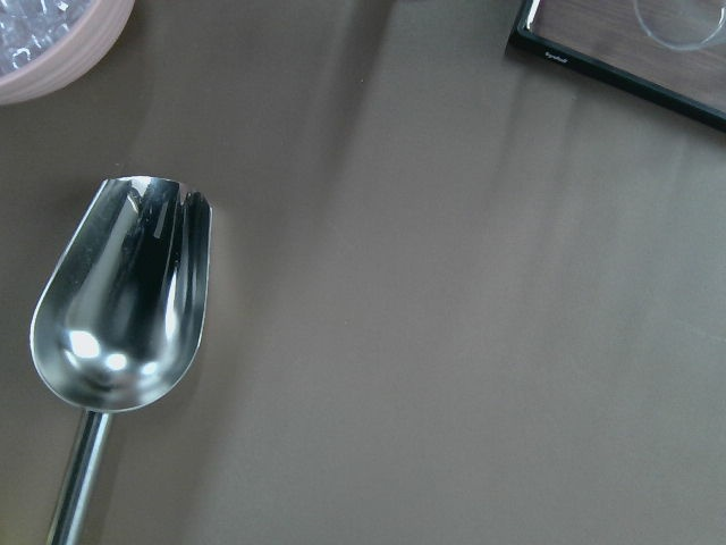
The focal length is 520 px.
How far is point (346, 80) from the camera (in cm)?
35.1
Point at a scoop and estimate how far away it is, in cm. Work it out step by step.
Position in the image: (126, 307)
Edges: (32, 320), (168, 391)
Apparent size = √((168 − 32)² + (391 − 320)²) = 153 px
Physical size ≈ 8.8 cm
Distance = focal length × physical size / apparent size = 520 × 8.8 / 153 = 29.9 cm
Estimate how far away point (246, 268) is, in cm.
35.0
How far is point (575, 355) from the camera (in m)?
0.36
